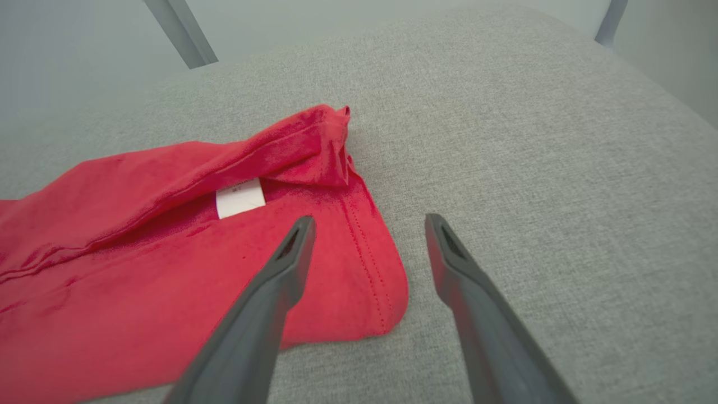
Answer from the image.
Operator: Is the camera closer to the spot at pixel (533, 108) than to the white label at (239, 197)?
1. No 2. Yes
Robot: 1.
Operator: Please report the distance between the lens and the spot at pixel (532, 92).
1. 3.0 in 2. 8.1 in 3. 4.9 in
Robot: 2.
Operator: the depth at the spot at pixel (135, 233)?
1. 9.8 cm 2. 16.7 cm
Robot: 2.
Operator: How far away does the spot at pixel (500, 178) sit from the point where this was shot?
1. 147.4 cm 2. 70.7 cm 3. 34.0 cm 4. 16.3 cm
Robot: 4.
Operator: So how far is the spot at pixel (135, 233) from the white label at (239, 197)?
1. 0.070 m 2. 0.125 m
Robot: 1.
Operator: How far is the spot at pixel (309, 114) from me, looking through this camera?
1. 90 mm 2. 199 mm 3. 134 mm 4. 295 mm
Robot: 3.
